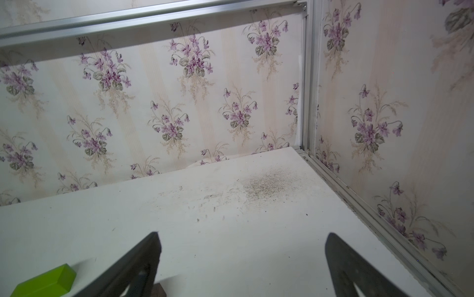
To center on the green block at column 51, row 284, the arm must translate left.
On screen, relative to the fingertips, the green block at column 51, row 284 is lower.
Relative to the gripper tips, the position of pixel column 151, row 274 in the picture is lower.
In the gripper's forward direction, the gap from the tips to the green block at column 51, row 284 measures 7 centimetres.
